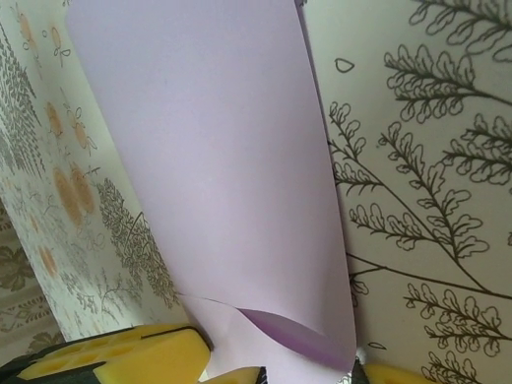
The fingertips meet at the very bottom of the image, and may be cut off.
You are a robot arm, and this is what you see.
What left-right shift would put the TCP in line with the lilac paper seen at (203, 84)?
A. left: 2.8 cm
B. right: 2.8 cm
A
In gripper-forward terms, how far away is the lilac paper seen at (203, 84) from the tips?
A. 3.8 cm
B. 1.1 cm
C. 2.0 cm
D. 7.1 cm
A
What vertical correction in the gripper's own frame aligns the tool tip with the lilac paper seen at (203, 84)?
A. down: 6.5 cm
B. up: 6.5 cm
B
